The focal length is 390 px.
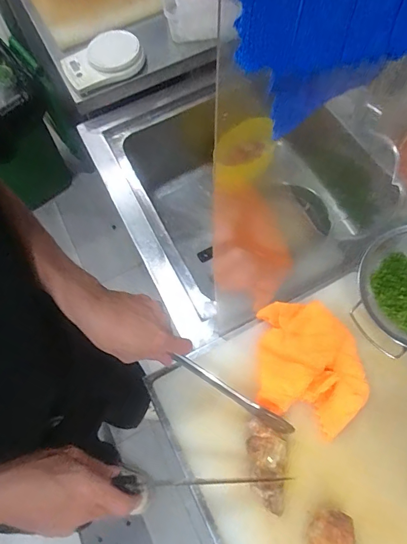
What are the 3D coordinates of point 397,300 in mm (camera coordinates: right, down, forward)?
(305, 45, 617)

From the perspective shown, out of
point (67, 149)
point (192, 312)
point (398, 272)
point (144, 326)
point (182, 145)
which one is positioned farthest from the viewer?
point (67, 149)

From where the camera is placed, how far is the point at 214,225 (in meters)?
1.119

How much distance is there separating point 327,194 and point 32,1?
0.989 meters

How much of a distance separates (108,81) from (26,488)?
0.864 meters

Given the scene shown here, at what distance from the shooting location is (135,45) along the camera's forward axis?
0.944 m

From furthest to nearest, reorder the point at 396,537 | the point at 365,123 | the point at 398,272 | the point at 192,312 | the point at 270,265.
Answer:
1. the point at 270,265
2. the point at 365,123
3. the point at 192,312
4. the point at 398,272
5. the point at 396,537

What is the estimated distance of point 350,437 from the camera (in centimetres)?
57.5

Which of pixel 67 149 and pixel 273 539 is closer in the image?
pixel 273 539

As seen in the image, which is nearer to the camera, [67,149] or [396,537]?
[396,537]

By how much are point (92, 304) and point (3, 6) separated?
4.877 feet

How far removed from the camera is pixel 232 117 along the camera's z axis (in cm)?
102.9

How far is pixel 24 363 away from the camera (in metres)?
0.487

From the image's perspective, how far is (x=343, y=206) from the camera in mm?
1066

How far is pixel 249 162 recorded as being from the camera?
1.118 metres

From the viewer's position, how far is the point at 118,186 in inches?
35.22

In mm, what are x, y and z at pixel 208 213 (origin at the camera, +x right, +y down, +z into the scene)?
(15, -170, 1133)

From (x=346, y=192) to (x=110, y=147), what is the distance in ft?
2.029

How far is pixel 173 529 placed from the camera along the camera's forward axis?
124.0 centimetres

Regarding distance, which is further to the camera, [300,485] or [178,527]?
[178,527]

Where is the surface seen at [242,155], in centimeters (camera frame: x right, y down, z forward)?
(11.2, -33.0, 111.7)

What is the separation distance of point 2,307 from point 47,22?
939 mm

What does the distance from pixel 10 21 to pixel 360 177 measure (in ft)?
4.433
